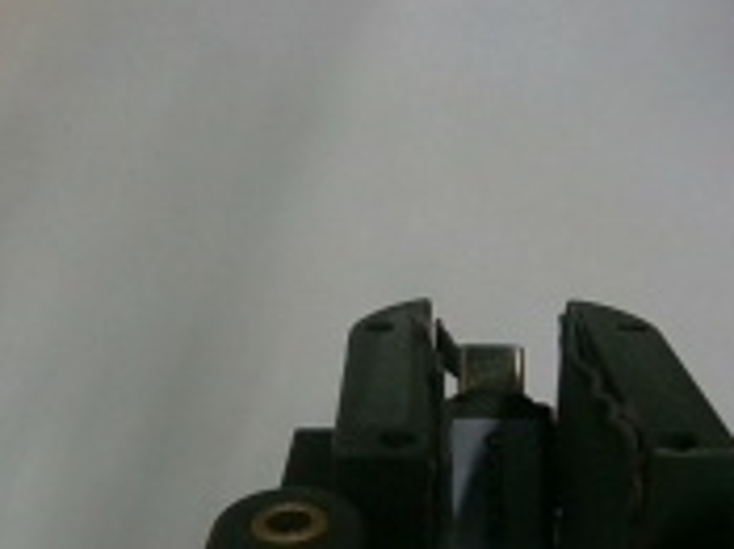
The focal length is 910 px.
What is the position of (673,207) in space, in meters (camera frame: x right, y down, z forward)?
(0.079, -0.017, 0.233)

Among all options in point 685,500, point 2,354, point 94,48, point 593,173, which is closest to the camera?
point 685,500

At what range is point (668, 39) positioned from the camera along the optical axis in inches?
10.36

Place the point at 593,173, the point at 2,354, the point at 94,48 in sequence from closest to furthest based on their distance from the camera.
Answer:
the point at 2,354 < the point at 593,173 < the point at 94,48

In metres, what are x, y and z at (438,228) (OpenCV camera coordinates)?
(0.018, -0.011, 0.232)

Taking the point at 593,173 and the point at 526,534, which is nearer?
the point at 526,534

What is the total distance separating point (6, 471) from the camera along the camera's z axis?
0.660ft

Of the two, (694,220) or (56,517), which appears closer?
(56,517)

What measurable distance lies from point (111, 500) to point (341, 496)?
5.30 inches

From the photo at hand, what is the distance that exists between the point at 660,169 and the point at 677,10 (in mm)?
59

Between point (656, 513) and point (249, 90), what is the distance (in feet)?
0.675

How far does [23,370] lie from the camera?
0.703 feet

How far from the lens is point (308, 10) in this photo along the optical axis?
273 mm

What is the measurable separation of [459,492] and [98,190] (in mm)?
177

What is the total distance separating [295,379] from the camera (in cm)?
21.1

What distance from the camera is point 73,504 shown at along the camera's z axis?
7.74 inches

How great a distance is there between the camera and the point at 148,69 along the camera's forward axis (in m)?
0.263

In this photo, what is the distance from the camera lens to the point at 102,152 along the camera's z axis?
0.248m

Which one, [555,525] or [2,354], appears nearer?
[555,525]

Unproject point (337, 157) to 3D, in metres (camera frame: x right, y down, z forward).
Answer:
(-0.007, -0.030, 0.244)

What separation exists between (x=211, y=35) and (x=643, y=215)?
13.2cm

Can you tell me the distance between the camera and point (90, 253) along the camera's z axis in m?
0.231
